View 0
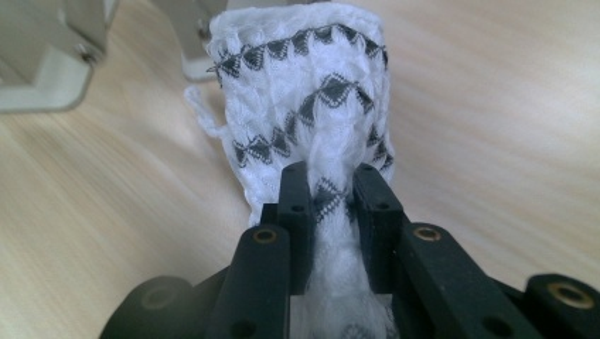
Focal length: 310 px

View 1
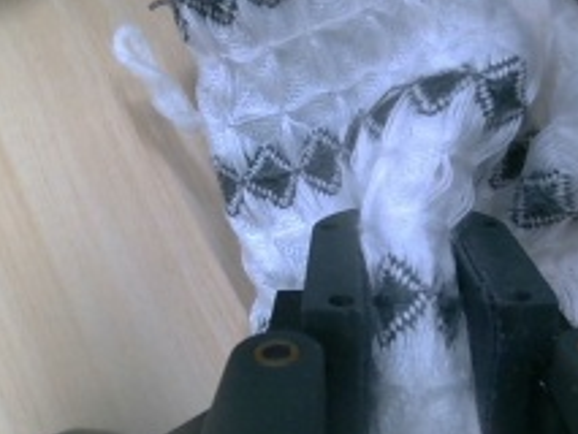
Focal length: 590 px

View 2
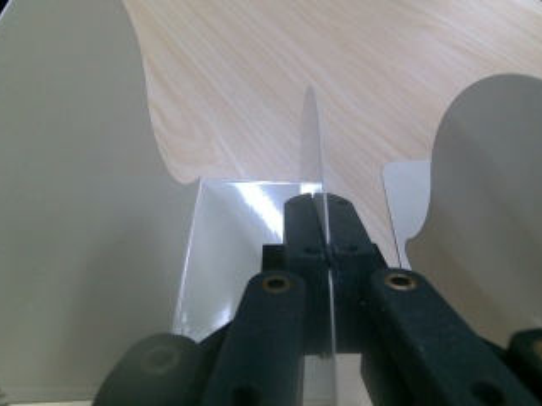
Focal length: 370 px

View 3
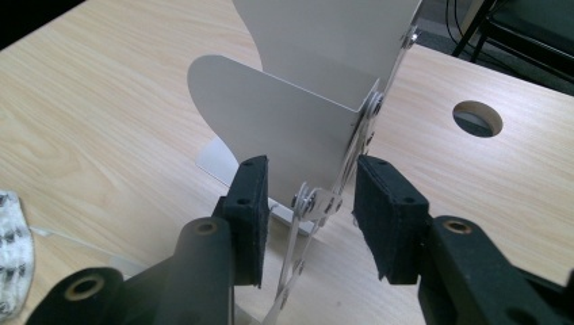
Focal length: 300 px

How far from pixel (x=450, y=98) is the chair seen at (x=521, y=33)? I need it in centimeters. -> 67.5 cm
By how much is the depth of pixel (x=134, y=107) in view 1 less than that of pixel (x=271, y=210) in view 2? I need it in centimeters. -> 8.9 cm
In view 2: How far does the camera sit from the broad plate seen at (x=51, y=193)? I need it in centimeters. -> 10.7 cm
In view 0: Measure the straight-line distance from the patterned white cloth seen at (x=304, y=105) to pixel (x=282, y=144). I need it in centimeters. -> 1.9 cm
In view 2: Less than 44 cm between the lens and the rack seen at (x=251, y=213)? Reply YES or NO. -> YES
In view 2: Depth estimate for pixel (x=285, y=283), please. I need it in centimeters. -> 7.3 cm
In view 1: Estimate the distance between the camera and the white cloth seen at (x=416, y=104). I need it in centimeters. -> 9.2 cm
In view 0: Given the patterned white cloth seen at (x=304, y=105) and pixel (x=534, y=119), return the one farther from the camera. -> pixel (x=534, y=119)
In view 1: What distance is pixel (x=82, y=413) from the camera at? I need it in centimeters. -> 12.8 cm
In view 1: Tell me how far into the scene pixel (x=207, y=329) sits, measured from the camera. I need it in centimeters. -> 13.2 cm
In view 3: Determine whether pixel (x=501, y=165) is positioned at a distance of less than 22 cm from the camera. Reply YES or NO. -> NO
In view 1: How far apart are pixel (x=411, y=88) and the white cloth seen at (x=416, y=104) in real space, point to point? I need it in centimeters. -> 0.4 cm
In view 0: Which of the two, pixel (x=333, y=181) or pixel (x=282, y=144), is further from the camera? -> pixel (x=282, y=144)
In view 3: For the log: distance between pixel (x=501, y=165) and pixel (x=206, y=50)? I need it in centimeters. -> 35.1 cm
